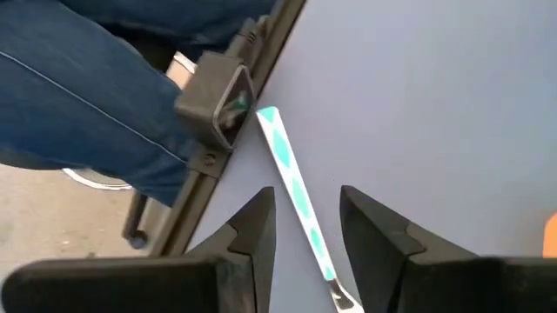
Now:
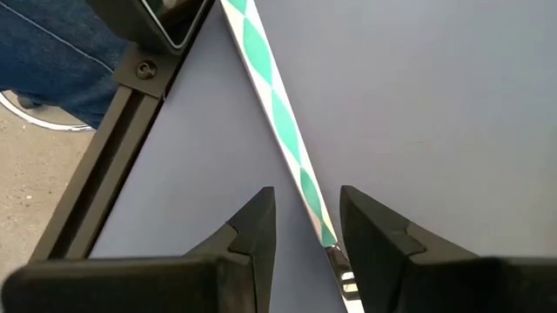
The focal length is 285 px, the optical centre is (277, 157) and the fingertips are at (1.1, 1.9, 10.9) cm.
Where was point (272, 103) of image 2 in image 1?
[292, 182]
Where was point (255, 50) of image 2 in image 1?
[280, 148]
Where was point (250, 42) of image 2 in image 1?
[277, 143]
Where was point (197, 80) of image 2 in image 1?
[240, 166]
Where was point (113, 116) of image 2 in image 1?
[188, 191]
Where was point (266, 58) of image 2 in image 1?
[286, 153]
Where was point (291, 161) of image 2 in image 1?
[303, 219]
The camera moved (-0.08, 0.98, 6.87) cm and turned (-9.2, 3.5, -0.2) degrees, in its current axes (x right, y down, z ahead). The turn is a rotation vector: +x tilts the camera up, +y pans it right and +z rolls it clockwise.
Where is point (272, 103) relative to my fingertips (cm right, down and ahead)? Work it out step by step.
Same point in image 1: (292, 182)
Lens distortion: small
With the camera's turn undone = (292, 182) rotated by (9.2, -3.5, 0.2) degrees = (275, 136)
Disparity in y = 136 - 103 = 33 px
Pixels from centre = 136 - 157 = -21 px
Depth = (focal length * move down - pixels from centre * move ahead) / disparity = (285 * 0.98 - (-21) * 6.87) / 33 = (279.3 - (-144.27)) / 33 = 423.57 / 33 = 12.8 cm
Right of the camera = (x - centre x) * depth / focal length = (272 - 277) * 12.8 / 285 = -0.2 cm
Down from the camera = (y - centre y) * depth / focal length = (103 - 157) * 12.8 / 285 = -2.4 cm
Offset = (right, down, depth) - fingertips = (-0.2, -2.4, 12.8) - (1.1, 1.9, 10.9) = (-1.3, -4.3, 1.9) cm
Would the fingertips close on that exact spot? no
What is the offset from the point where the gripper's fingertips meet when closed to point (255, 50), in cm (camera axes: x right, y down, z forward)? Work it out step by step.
Same point in image 1: (280, 148)
Lens distortion: small
With the camera's turn undone = (280, 148) rotated by (9.2, -3.5, 0.2) degrees = (263, 101)
Disparity in y = 101 - 50 = 51 px
Pixels from centre = 101 - 157 = -56 px
Depth = (focal length * move down - pixels from centre * move ahead) / disparity = (285 * 0.98 - (-56) * 6.87) / 51 = (279.3 - (-384.72)) / 51 = 664.02 / 51 = 13.0 cm
Right of the camera = (x - centre x) * depth / focal length = (255 - 277) * 13.0 / 285 = -1.0 cm
Down from the camera = (y - centre y) * depth / focal length = (50 - 157) * 13.0 / 285 = -4.9 cm
Offset = (right, down, depth) - fingertips = (-1.0, -4.9, 13.0) - (1.1, 1.9, 10.9) = (-2.1, -6.8, 2.1) cm
Would the fingertips close on that exact spot? no
